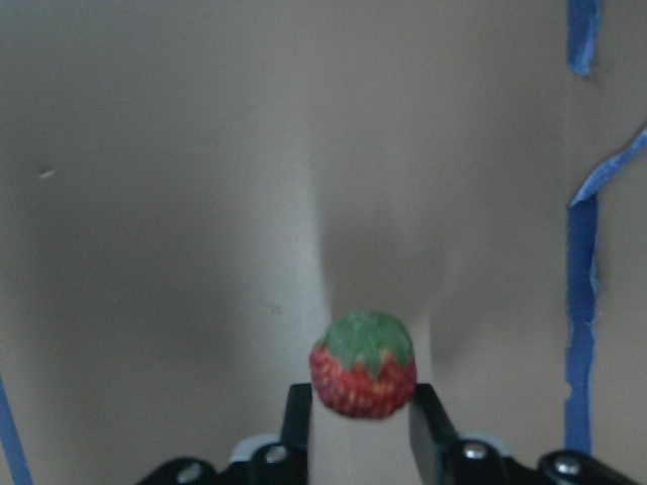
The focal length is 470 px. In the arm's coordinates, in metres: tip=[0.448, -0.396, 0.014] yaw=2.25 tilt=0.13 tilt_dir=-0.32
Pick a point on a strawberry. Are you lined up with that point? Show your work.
Strawberry: at (362, 365)
Spot straight below the gripper: (362, 386)
Error right in the image ≈ 0.002 m
Error up in the image ≈ 0.023 m
Image right, in the arm's axes = (cos(yaw), sin(yaw)) = (cos(2.25), sin(2.25)) = (-0.628, 0.778)
Image up, in the arm's axes = (-sin(yaw), cos(yaw)) = (-0.778, -0.628)
Move = error right × image right + error up × image up = 0.002 × (-0.628, 0.778) + 0.023 × (-0.778, -0.628) = (-0.019, -0.013) m
Goal = tip + move = (0.448, -0.396) + (-0.019, -0.013) = (0.429, -0.409) m
Distance to move = √((-0.019)² + (-0.013)²) = 0.023 m
Lined up (within 0.02 m)? 0.023 ≥ 0.02, so no
